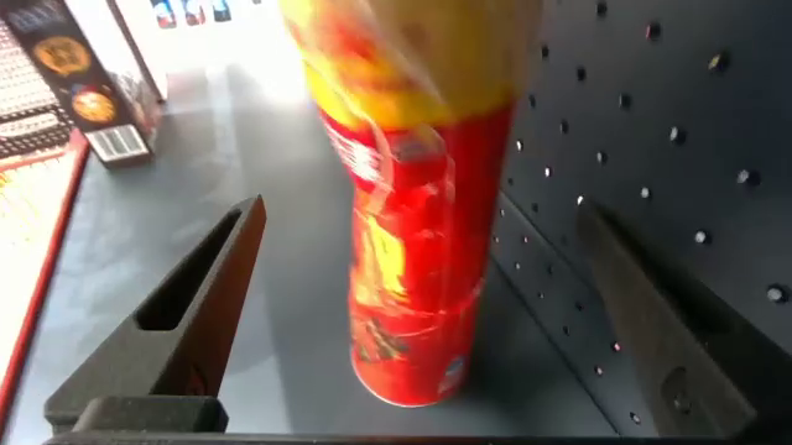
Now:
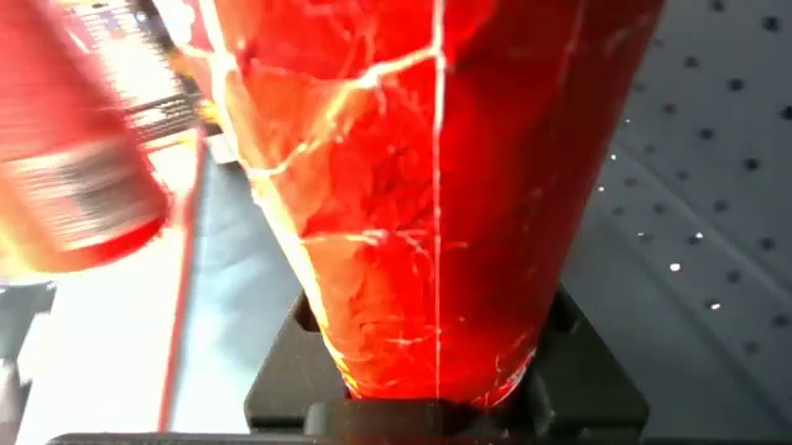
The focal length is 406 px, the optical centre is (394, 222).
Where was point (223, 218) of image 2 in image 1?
[102, 222]
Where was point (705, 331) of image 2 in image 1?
[539, 319]
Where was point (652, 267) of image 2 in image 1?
[502, 264]
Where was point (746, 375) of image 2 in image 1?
[565, 354]
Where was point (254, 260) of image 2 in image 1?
[126, 262]
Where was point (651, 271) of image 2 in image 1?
[501, 267]
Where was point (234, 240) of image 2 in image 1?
[110, 243]
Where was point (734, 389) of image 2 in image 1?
[554, 368]
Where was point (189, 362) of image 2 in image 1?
[37, 365]
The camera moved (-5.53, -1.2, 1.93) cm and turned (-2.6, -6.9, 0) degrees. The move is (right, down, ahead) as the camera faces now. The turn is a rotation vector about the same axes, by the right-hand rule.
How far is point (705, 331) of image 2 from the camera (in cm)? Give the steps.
Match in image 1: (539, 319)
Lens distortion: small
Corrected for the turn = (539, 319) rotated by (2.6, 6.9, 0) degrees = (595, 304)
Shift in x = 595 - 705 = -110 px
Pixels from centre = 595 - 394 = 201 px
Depth = (focal length * move right - pixels from centre * move ahead) / shift = (406 * (-5.53) - 201 * 1.93) / (-110) = (-2245.18 - 387.93) / (-110) = -2633.11 / (-110) = 23.9 cm
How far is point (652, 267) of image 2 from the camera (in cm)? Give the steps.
Match in image 1: (502, 264)
Lens distortion: small
Corrected for the turn = (502, 264) rotated by (2.6, 6.9, 0) degrees = (556, 247)
Shift in x = 556 - 652 = -96 px
Pixels from centre = 556 - 394 = 162 px
Depth = (focal length * move right - pixels from centre * move ahead) / shift = (406 * (-5.53) - 162 * 1.93) / (-96) = (-2245.18 - 312.66) / (-96) = -2557.84 / (-96) = 26.6 cm
